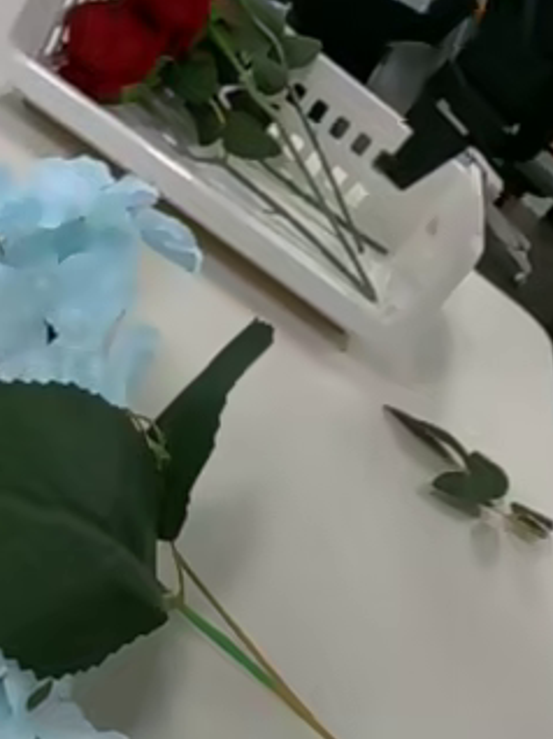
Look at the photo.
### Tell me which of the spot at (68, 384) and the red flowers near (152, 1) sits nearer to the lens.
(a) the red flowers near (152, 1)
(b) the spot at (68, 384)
b

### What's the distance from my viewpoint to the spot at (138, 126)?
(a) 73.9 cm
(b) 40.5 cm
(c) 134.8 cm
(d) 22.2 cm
a

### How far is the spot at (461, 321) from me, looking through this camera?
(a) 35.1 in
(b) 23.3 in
a

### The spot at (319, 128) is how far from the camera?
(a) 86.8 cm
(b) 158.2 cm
a

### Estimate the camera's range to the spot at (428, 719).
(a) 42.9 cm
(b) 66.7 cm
a

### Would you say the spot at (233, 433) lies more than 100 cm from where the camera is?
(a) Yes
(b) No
b

